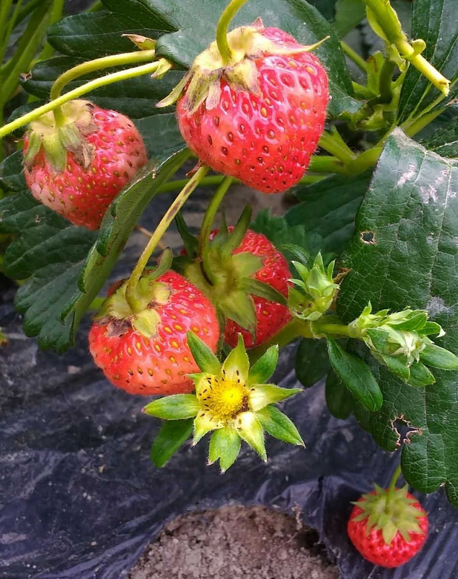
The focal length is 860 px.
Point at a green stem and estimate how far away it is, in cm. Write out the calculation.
Pixel: (159, 235)
Opposite edges: (125, 298), (201, 167)
Size in the image = sqrt((201 - 125)^2 + (298 - 167)^2) = 151 px
Physical size: about 3.3 cm
Depth = focal length * physical size / size in the image = 860 * 3.3 / 151 = 18.8 cm
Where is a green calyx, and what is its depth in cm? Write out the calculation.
Pixel: (228, 70)
Opposite edges: (159, 106), (324, 39)
Size in the image = sqrt((324 - 159)^2 + (106 - 39)^2) = 178 px
Physical size: about 3.6 cm
Depth = focal length * physical size / size in the image = 860 * 3.6 / 178 = 17.4 cm
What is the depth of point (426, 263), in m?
0.20
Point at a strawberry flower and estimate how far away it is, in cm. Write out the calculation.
Pixel: (231, 402)
Opposite edges: (150, 402), (296, 429)
Size in the image = sqrt((296 - 150)^2 + (429 - 402)^2) = 148 px
Physical size: about 3.3 cm
Depth = focal length * physical size / size in the image = 860 * 3.3 / 148 = 19.2 cm
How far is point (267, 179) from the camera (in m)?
0.19
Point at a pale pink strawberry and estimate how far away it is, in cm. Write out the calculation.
Pixel: (84, 165)
Opposite edges: (44, 203), (127, 117)
Size in the image = sqrt((127 - 44)^2 + (203 - 117)^2) = 120 px
Physical size: about 2.8 cm
Depth = focal length * physical size / size in the image = 860 * 2.8 / 120 = 20.1 cm
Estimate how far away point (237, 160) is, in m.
0.18
